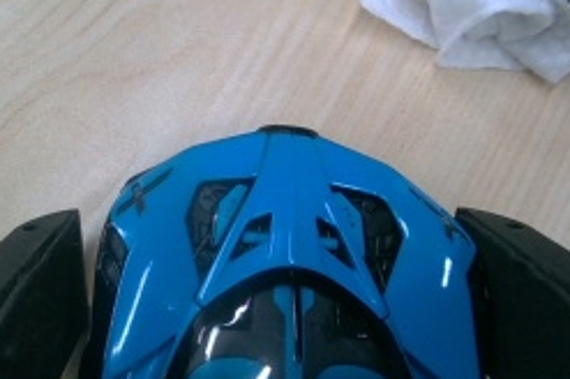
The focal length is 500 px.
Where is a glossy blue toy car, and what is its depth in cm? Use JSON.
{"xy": [280, 363], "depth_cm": 6.9}
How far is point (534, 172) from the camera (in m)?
0.12
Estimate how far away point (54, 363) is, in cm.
7.8
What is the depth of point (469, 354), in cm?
7.3
